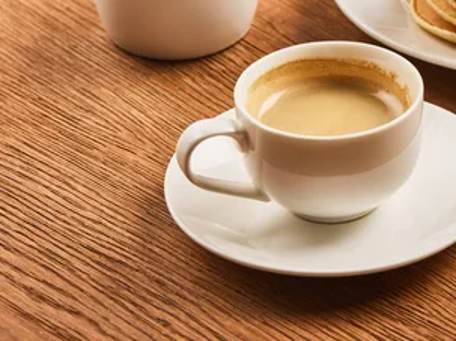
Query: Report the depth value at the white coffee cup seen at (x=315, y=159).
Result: ~27.3 inches
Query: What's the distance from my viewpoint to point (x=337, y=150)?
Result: ~27.3 inches
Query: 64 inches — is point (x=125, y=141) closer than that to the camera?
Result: yes
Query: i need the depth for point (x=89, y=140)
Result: ~30.9 inches
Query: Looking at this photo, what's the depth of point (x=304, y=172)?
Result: ~27.4 inches
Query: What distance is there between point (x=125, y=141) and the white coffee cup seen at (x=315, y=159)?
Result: ~4.8 inches
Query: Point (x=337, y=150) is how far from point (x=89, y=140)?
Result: ~5.5 inches
